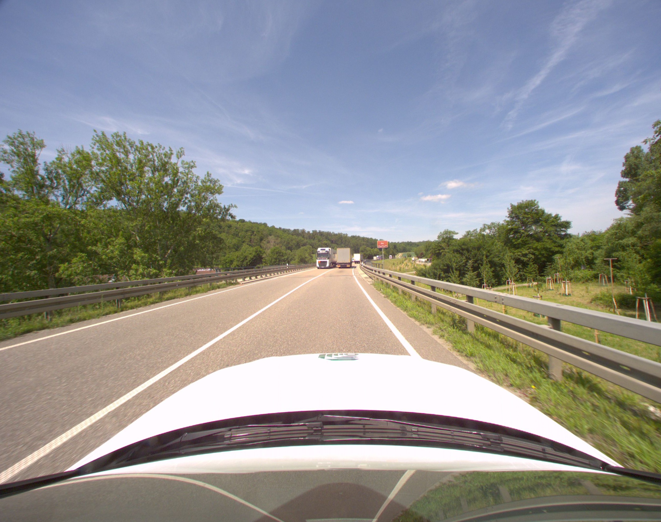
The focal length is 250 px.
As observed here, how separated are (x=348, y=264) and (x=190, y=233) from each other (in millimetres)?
25691

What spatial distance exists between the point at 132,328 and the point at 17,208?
1487 inches

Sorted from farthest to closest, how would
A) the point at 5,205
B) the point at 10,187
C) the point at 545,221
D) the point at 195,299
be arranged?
the point at 545,221
the point at 5,205
the point at 10,187
the point at 195,299

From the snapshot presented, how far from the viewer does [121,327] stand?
5.92 metres

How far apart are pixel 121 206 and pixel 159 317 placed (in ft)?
98.4

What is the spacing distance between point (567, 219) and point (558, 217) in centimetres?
150

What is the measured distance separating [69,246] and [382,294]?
3365 centimetres

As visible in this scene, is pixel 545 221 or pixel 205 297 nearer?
pixel 205 297

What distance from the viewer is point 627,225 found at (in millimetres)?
37180

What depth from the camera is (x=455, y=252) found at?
49929mm

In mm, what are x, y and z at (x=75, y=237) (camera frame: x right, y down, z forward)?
(-27098, -2300, 25855)

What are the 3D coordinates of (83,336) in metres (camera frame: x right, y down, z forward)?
(-5.20, 1.58, 5.11)

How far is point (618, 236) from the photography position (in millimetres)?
43339

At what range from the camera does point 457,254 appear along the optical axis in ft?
154

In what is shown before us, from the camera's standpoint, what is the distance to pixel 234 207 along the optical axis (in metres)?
34.7

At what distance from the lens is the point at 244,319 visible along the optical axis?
6447mm

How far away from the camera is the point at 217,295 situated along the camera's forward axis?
37.3ft

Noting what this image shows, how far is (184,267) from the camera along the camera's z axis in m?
32.2

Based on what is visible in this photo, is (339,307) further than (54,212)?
No

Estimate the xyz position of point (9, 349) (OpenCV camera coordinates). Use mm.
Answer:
(-5849, 1601, 4447)

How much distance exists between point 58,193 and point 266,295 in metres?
35.0

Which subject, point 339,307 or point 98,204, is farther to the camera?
point 98,204

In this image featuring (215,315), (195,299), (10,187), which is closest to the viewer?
(215,315)
